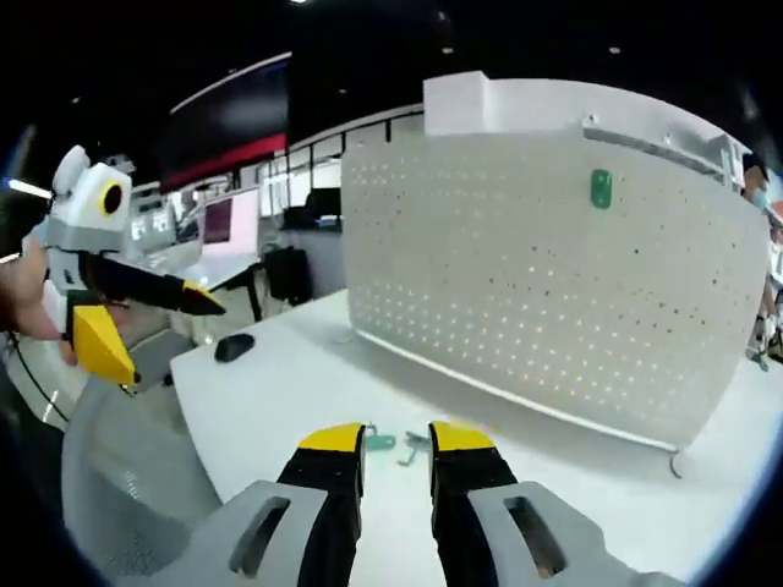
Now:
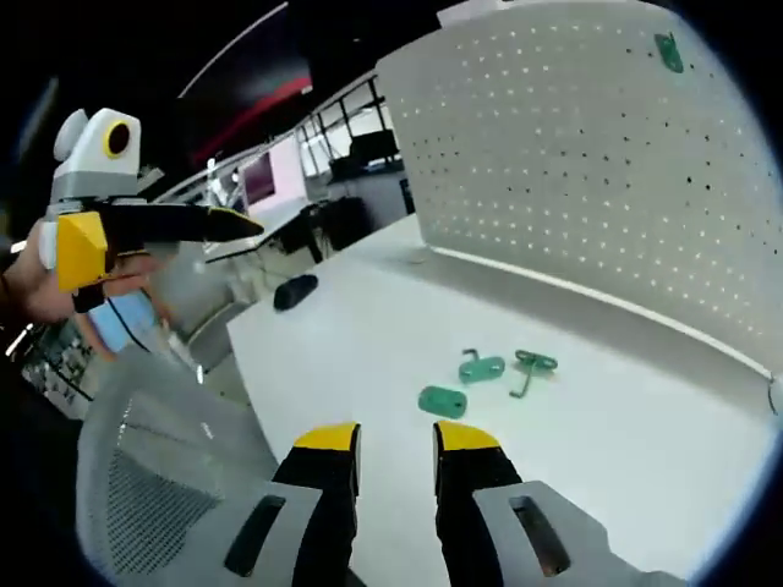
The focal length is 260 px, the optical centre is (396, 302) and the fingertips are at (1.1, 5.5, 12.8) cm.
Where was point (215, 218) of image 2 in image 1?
[188, 294]
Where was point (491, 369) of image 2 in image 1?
[385, 443]
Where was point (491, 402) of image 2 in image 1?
[383, 468]
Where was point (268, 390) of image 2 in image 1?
[209, 432]
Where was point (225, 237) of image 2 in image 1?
[193, 310]
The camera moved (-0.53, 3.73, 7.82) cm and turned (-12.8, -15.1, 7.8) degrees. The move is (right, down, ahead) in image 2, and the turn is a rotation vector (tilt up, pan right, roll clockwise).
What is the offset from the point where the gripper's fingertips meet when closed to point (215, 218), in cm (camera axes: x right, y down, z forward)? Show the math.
In image 1: (188, 294)
Lens distortion: too large to triangulate
Depth by eye ≈ 14.6 cm
Right of the camera ≈ -12.9 cm
Down from the camera ≈ -6.1 cm
From the fingertips = (right, down, depth) - fingertips = (-12.9, -6.1, 14.6) - (1.1, 5.5, 12.8) = (-14.0, -11.6, 1.8) cm
Between the fingers? no
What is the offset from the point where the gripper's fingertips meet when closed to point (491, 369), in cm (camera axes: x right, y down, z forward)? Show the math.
In image 1: (385, 443)
Lens distortion: too large to triangulate
Depth by eye ≈ 22.0 cm
Right of the camera ≈ 8.7 cm
Down from the camera ≈ 6.1 cm
From the fingertips = (right, down, depth) - fingertips = (8.7, 6.1, 22.0) - (1.1, 5.5, 12.8) = (7.6, 0.6, 9.2) cm
Between the fingers? no
